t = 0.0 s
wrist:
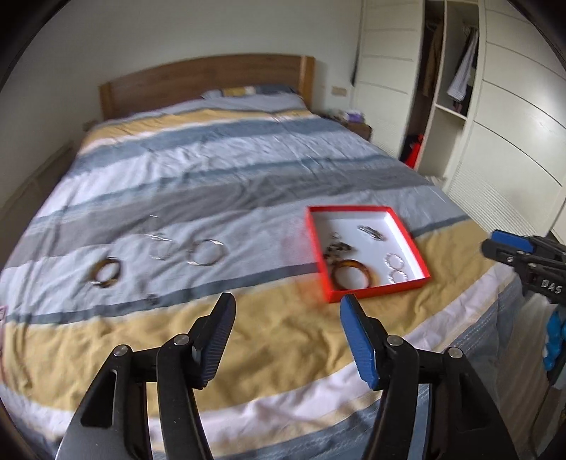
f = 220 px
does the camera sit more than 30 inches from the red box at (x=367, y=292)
No.
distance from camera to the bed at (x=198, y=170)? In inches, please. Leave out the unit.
25.3
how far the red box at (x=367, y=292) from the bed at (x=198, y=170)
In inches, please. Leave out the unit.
24.0
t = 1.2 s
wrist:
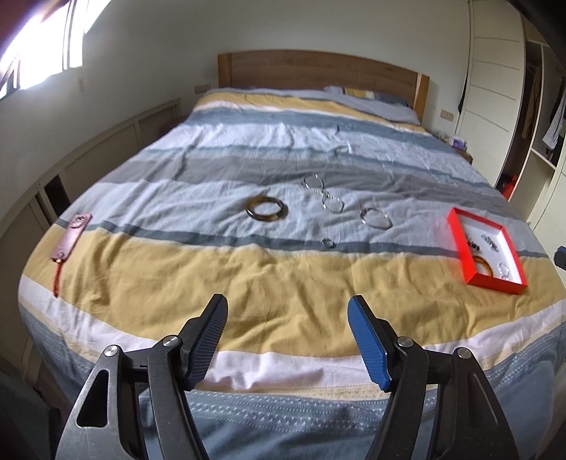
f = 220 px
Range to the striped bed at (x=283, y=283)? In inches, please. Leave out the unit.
11.7
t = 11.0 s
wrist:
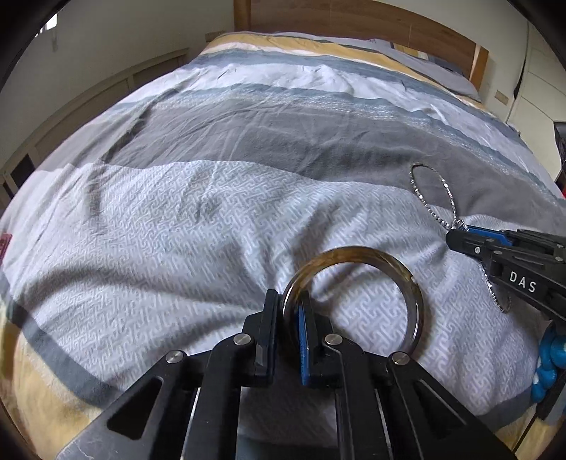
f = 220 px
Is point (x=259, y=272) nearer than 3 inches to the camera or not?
No.
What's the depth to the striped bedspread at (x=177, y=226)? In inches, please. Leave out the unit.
5.0
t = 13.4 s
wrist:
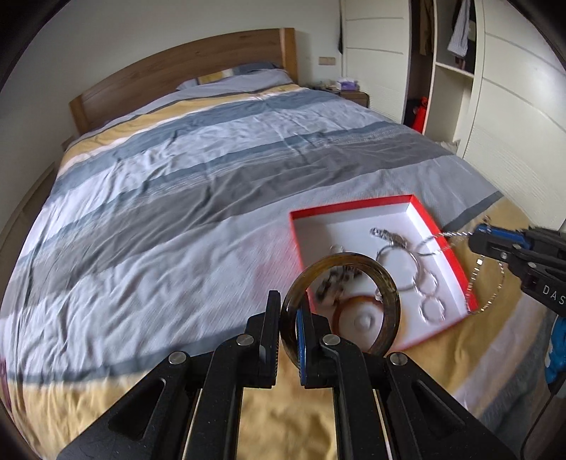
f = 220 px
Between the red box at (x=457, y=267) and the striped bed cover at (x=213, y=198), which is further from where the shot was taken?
striped bed cover
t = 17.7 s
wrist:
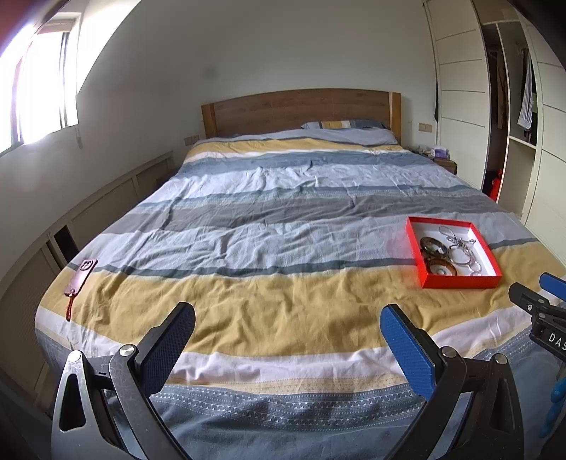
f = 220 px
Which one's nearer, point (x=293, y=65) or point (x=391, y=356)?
point (x=391, y=356)
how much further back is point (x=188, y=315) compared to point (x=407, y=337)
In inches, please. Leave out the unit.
0.8
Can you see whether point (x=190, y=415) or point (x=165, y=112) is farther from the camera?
point (x=165, y=112)
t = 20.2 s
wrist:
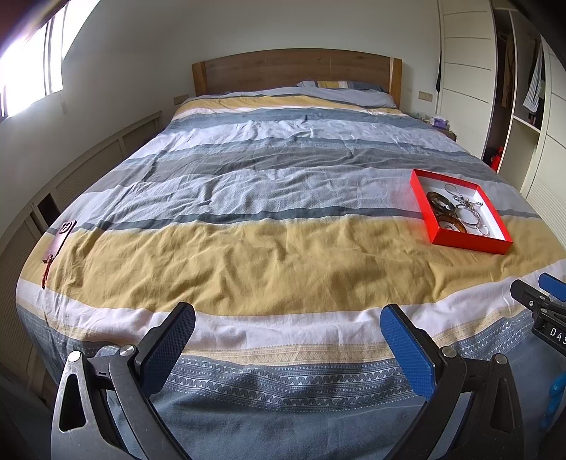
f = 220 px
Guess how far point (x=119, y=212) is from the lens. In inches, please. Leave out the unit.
15.5
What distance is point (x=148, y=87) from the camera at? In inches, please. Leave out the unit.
53.0
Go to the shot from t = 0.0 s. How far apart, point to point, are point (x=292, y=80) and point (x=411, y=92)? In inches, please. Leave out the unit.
39.1
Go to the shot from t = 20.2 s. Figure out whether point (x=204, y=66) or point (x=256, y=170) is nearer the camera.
point (x=256, y=170)
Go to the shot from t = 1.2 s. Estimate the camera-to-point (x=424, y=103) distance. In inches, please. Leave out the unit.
55.0
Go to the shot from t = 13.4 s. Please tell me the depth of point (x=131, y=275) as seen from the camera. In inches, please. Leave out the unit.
11.1
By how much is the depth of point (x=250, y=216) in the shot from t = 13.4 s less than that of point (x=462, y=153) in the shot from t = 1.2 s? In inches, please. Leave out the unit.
41.1
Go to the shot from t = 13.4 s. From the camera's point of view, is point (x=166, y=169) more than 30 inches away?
No.
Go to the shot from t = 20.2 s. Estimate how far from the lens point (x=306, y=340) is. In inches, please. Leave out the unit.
7.7
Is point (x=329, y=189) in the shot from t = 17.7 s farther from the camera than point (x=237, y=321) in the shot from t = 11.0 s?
Yes.
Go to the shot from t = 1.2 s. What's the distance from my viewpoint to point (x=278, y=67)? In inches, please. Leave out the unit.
55.0
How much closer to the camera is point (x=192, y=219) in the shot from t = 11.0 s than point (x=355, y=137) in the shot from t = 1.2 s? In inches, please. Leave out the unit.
28.6
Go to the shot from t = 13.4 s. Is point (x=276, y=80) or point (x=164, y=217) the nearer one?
point (x=164, y=217)
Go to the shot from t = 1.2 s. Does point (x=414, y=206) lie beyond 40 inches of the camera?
No.
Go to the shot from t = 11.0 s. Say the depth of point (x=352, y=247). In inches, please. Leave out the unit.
4.5
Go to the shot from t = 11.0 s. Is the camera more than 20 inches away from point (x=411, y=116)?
No.
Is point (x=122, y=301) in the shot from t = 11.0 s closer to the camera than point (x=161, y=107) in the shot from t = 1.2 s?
Yes.
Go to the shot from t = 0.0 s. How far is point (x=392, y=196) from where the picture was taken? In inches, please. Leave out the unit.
23.0
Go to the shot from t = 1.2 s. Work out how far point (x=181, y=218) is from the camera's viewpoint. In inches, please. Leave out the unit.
15.3
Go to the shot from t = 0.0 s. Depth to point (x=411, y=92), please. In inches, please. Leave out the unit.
45.8
